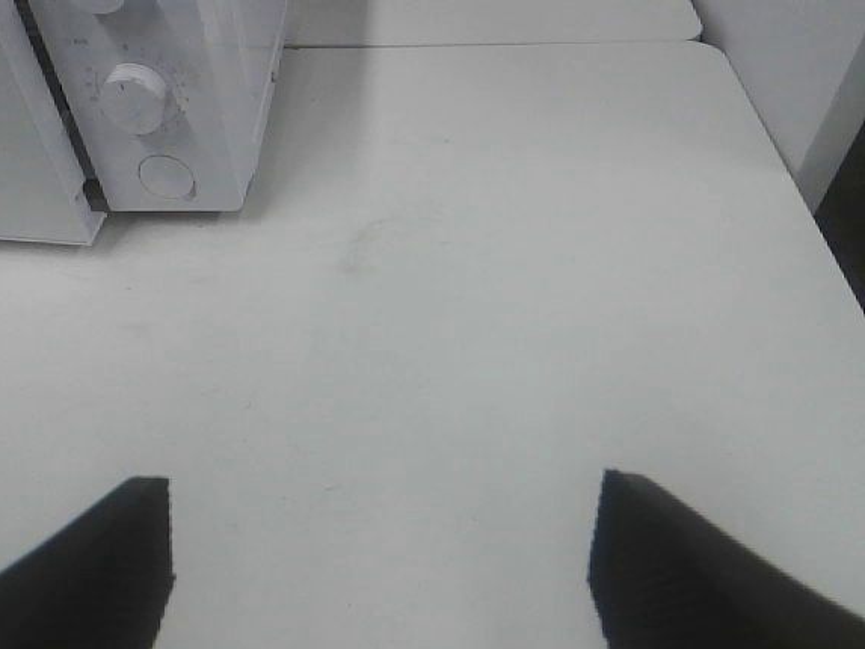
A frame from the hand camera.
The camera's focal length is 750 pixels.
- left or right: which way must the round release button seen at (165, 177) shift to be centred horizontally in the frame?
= right
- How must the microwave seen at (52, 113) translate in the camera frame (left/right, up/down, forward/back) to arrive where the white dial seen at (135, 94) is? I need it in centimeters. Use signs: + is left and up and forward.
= -6.3, 0.1, -3.6
